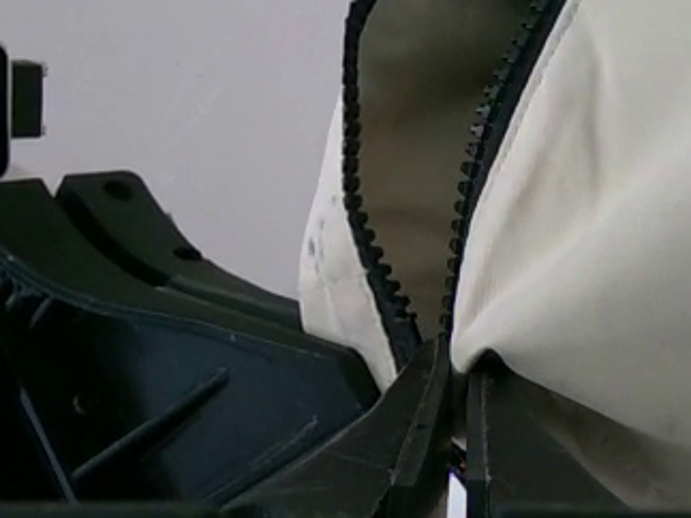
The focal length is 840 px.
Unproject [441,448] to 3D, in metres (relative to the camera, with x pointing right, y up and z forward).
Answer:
(0.012, -0.024, 0.106)

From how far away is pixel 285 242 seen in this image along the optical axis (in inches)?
29.68

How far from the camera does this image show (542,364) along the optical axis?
0.13 m

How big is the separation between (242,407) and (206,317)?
0.02 m

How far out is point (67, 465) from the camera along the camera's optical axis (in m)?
0.20

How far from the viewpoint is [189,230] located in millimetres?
728

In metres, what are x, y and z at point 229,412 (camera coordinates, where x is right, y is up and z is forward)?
(-0.024, -0.032, 0.184)

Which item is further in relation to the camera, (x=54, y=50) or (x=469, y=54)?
(x=54, y=50)

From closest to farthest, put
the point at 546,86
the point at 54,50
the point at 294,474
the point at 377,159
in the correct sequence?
the point at 294,474
the point at 546,86
the point at 377,159
the point at 54,50

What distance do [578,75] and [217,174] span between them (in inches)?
23.96

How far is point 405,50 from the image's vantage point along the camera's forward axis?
174mm

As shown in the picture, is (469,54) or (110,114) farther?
(110,114)

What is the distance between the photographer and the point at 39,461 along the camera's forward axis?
0.21 m

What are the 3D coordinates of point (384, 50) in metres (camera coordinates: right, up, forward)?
(0.008, 0.043, 0.173)

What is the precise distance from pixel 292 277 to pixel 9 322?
0.54 m

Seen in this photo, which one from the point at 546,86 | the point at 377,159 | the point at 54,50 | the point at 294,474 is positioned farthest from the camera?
the point at 54,50

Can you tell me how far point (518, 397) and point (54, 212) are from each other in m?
0.16

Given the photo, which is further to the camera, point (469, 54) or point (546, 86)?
point (469, 54)

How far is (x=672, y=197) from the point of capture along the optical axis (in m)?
0.13

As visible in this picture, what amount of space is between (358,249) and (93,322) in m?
0.07

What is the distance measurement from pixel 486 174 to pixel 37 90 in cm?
17.3

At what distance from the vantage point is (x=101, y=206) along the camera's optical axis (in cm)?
23.9

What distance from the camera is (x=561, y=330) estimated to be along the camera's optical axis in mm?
127
